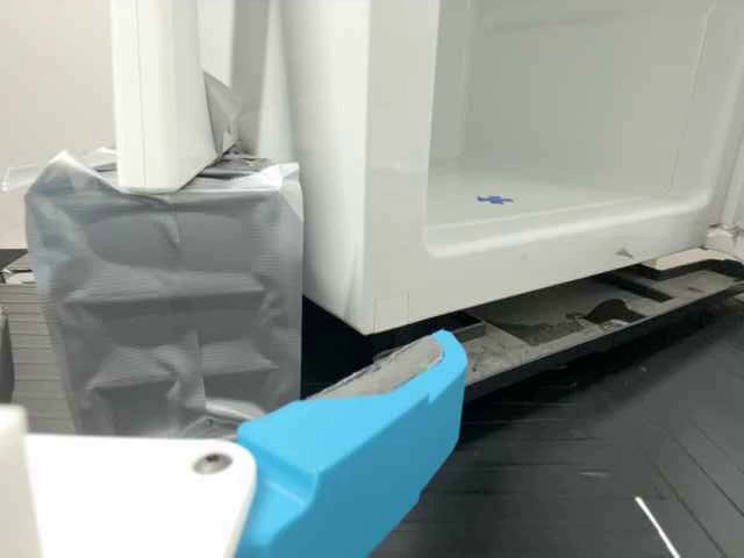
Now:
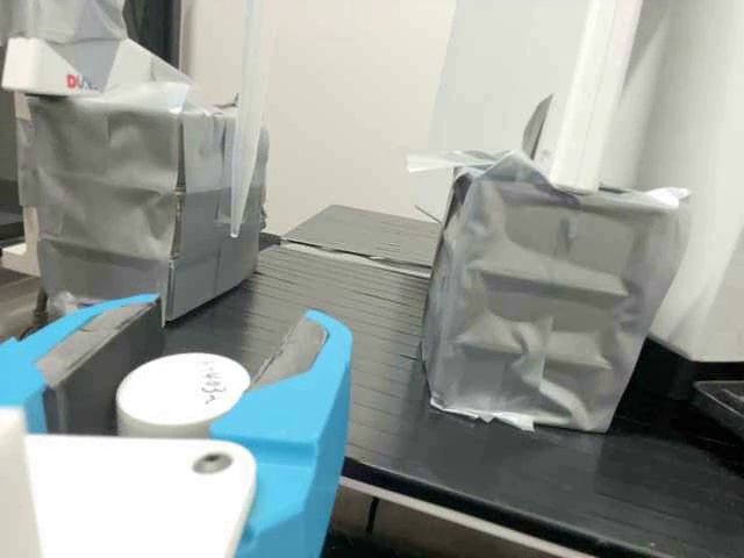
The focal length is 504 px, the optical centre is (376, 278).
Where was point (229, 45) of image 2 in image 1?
out of view
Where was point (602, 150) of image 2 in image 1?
[168, 139]
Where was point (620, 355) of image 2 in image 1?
[283, 351]
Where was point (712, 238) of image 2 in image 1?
[349, 208]
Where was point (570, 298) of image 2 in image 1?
[204, 307]
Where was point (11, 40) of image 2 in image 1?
out of view
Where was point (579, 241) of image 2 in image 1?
[188, 244]
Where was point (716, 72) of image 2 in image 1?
[315, 24]
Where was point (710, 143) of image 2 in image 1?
[327, 105]
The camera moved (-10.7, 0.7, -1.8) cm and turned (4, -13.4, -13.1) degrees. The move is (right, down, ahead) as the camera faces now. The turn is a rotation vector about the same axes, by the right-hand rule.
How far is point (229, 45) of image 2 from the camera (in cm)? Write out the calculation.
In image 1: out of view, so can't triangulate
Depth ≈ 102.4 cm
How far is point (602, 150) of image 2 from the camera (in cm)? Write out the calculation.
In image 1: (168, 139)
Lens distortion: small
Without the rotation = (168, 139) rotated by (-4, 13.4, 13.1) degrees = (327, 156)
Parallax in x = 327 − 602 = -275 px
Pixels from centre = 327 − 376 = -49 px
Depth = (focal length × move right − pixels from centre × move ahead) ÷ parallax = (504 × (-10.7) − (-49) × (-1.8)) ÷ (-275) = (-5392.8 − 88.2) ÷ (-275) = -5481 ÷ (-275) = 19.9 cm
